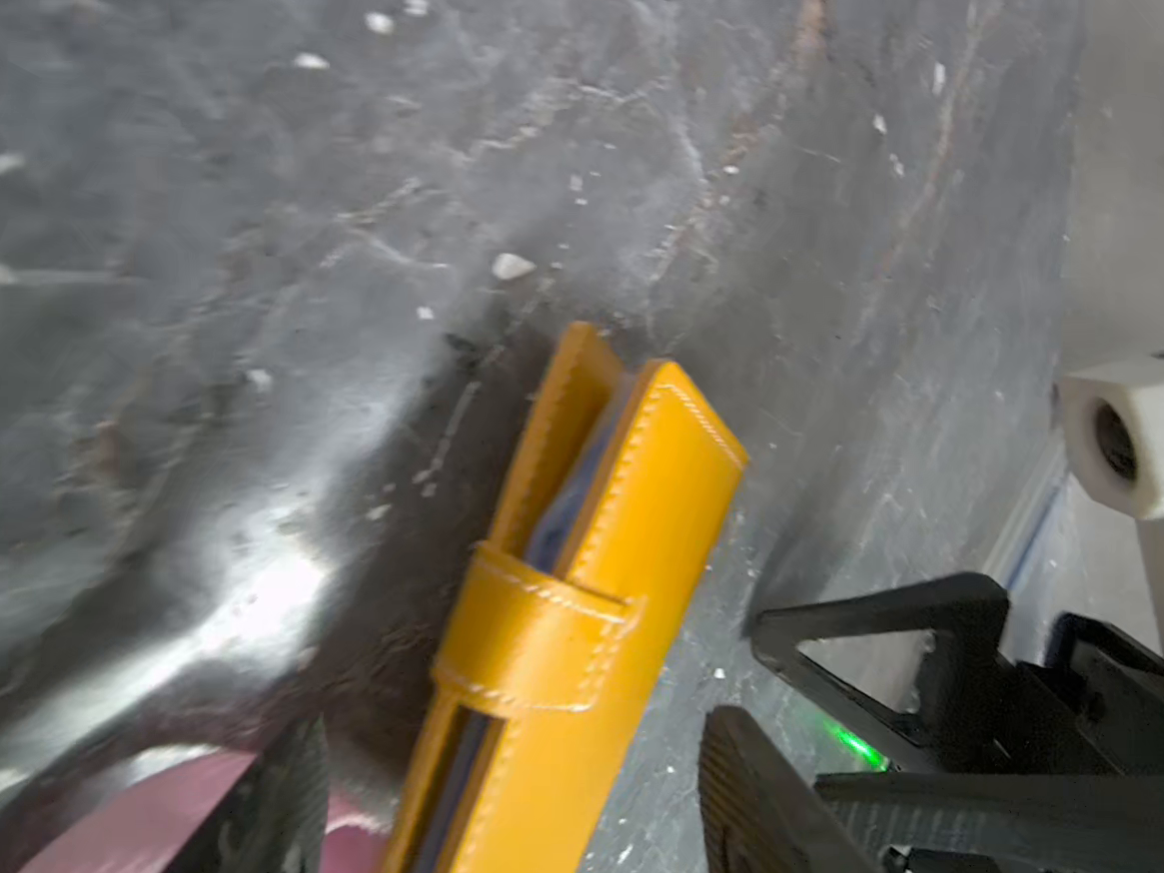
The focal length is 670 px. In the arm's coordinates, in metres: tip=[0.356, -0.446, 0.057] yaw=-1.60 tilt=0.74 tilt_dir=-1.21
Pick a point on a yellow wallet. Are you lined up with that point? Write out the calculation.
Yellow wallet: pixel (622, 476)
Where the gripper would land if it went straight down: (438, 694)
Error right in the picture ≈ 0.033 m
Error up in the picture ≈ 0.029 m
Picture right, in the arm's axes = (cos(yaw), sin(yaw)) = (cos(-1.60), sin(-1.60)) = (-0.029, -1.000)
Picture up, in the arm's axes = (-sin(yaw), cos(yaw)) = (1.000, -0.029)
Move = error right × picture right + error up × picture up = 0.033 × (-0.029, -1.000) + 0.029 × (1.000, -0.029) = (0.028, -0.034) m
Goal = tip + move = (0.356, -0.446) + (0.028, -0.034) = (0.384, -0.480) m
Length of the move = √(0.028² + (-0.034)²) = 0.044 m
Lined up (within 0.02 m)? 0.044 ≥ 0.02, so no
